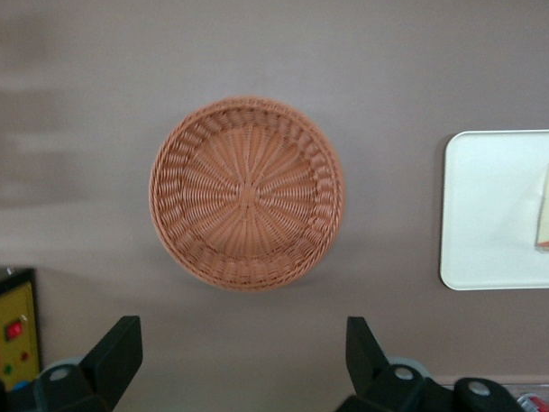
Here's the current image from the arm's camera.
Q: Where in the image do you see the basket, and how far from the camera (in inches)?
A: (246, 192), 22 inches
Q: Find the distance between the point at (225, 387) and the point at (471, 398).
A: 24 inches
Q: Can you tell how far the point at (110, 90) is from the camera?
A: 22 inches
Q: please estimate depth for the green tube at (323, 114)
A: No green tube in this image
